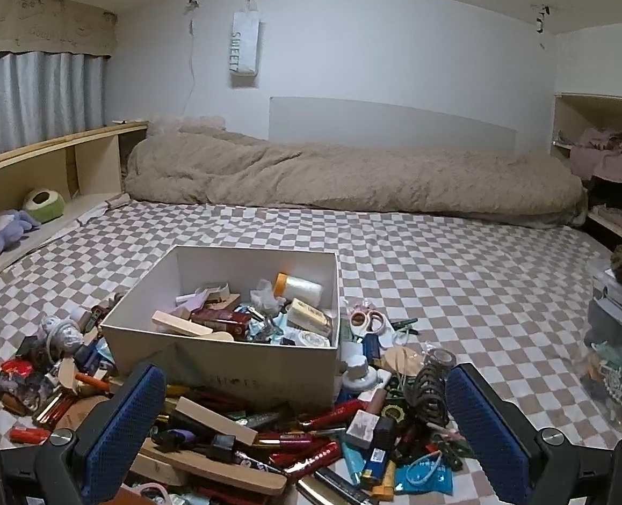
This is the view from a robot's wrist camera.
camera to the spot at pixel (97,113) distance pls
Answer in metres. 1.31
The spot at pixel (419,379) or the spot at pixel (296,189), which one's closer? spot at pixel (419,379)
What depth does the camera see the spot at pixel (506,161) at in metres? 1.21
